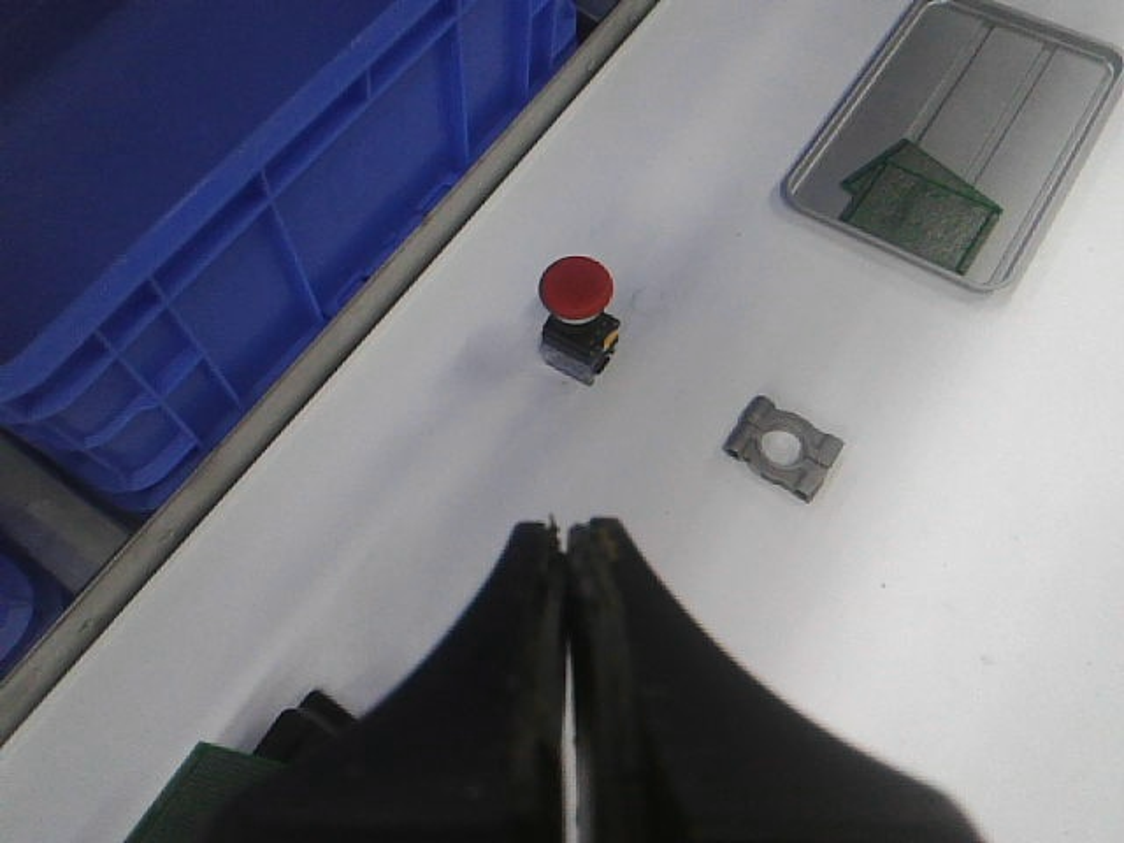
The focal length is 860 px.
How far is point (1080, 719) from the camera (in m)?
0.403
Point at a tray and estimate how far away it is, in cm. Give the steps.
Location: (1005, 95)
Edge pixels: (860, 78), (1064, 187)
Apparent size = √((1064 - 860)² + (187 - 78)²) = 231 px
Physical size ≈ 14.8 cm
Distance from the camera = focal length × physical size / apparent size = 860 × 14.8 / 231 = 55.1 cm
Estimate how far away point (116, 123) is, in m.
0.527
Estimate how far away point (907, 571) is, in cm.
44.0
